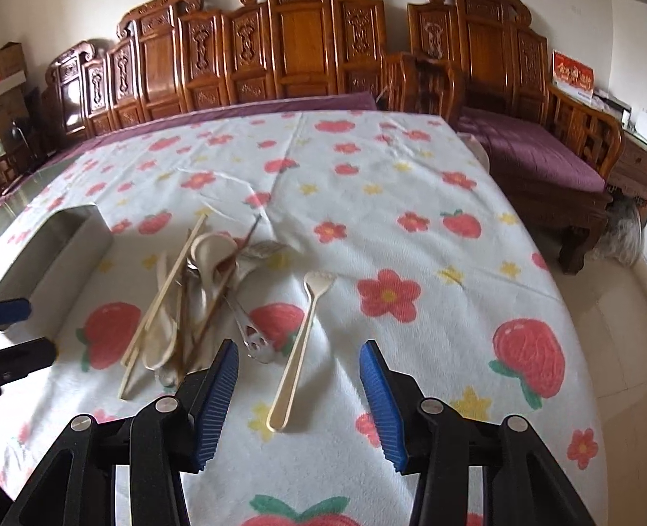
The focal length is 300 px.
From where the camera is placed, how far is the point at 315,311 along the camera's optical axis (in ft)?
0.79

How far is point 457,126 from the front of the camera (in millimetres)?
698

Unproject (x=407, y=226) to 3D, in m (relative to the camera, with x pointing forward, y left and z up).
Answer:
(0.316, -0.091, 0.040)

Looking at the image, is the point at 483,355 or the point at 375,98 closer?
the point at 483,355

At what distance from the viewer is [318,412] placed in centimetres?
18.2

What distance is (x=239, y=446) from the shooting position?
6.45 inches

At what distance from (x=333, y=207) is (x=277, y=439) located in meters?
0.25

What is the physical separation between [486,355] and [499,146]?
2.401 feet

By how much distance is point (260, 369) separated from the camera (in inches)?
8.09

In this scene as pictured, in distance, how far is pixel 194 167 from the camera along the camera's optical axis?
45.4 cm

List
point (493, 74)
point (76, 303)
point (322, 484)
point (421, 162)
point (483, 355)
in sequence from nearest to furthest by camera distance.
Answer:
point (322, 484), point (483, 355), point (76, 303), point (421, 162), point (493, 74)

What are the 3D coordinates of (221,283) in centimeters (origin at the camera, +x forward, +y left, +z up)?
(25.2, 8.9, -1.8)

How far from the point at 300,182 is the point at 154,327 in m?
0.26

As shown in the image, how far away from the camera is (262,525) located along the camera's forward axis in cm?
12.6

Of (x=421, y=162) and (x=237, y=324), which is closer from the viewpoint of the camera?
(x=237, y=324)

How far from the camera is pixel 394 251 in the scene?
11.37 inches

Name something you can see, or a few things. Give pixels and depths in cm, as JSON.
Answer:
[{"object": "cloth-covered worktop", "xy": [398, 179], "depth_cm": 38.8}, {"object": "single cream plastic fork", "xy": [301, 344], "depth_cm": 22.0}]

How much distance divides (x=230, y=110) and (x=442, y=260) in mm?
1121
